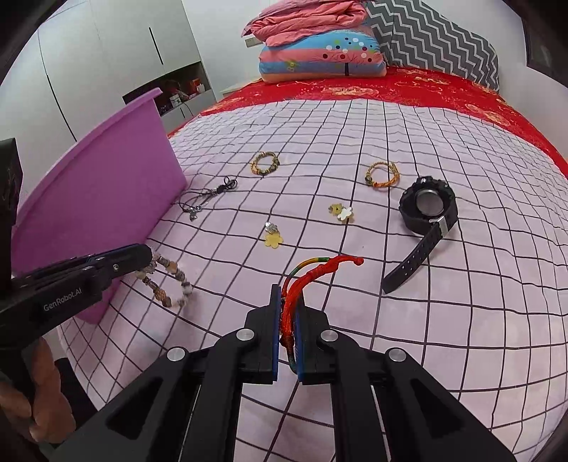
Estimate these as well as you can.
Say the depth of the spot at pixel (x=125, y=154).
21.8 centimeters.
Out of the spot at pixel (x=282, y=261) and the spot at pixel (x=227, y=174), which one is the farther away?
That would be the spot at pixel (x=227, y=174).
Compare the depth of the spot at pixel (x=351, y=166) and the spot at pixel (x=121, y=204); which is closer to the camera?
Looks like the spot at pixel (x=121, y=204).
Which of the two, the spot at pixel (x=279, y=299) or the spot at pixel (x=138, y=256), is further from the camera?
Probably the spot at pixel (x=138, y=256).
